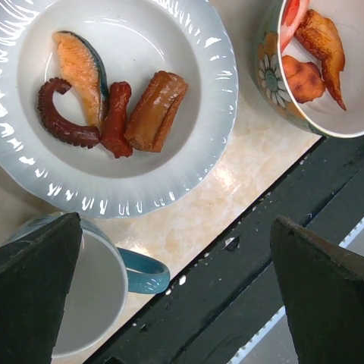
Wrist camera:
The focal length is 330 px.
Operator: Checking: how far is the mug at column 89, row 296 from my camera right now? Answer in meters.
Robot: approximately 0.210 meters
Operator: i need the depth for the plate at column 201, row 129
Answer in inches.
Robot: approximately 11.2 inches
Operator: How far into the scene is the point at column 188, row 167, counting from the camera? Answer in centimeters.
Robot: approximately 28.2 centimeters
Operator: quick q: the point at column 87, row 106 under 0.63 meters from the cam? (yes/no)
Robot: yes
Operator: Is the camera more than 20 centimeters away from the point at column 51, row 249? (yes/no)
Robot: no
